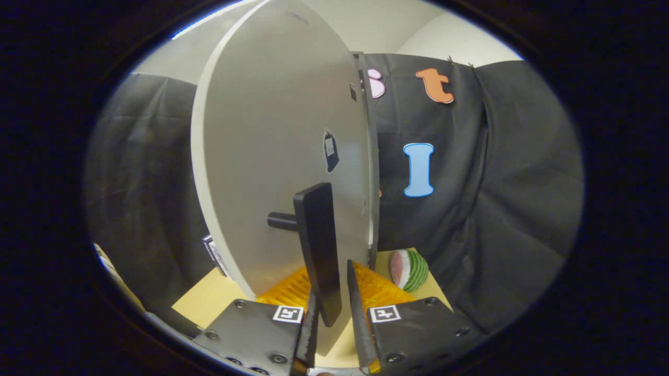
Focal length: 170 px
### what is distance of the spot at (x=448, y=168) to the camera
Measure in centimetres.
about 74.7 cm

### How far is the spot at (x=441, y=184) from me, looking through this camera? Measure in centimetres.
about 78.2 cm

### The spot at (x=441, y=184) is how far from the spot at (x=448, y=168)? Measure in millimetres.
about 105 mm

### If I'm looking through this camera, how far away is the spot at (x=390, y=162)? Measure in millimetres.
about 792 mm

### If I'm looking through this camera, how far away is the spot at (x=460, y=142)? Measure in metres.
about 0.686 m

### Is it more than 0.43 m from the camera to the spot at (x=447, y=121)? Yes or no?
yes

